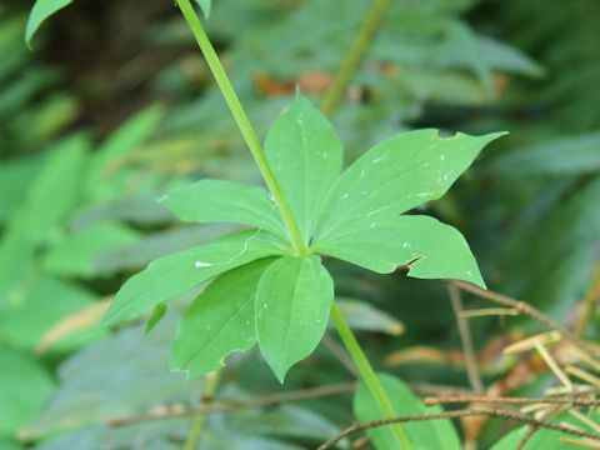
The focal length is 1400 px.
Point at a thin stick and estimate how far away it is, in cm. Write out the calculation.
Position in the image: (238, 405)
Edges: (108, 423), (355, 388)
Apparent size = sqrt((355 - 108)**2 + (423 - 388)**2) = 249 px
Actual size ~ 13.5 cm
Depth = focal length * actual size / apparent size = 1400 * 13.5 / 249 = 75.9 cm
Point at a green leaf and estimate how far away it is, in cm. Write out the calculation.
Position in the image: (398, 178)
Edges: (319, 218), (501, 133)
Apparent size = sqrt((501 - 319)**2 + (218 - 133)**2) = 201 px
Actual size ~ 8.2 cm
Depth = focal length * actual size / apparent size = 1400 * 8.2 / 201 = 57.1 cm
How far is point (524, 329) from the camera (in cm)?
82.2
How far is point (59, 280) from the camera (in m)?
1.02
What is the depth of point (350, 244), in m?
0.55
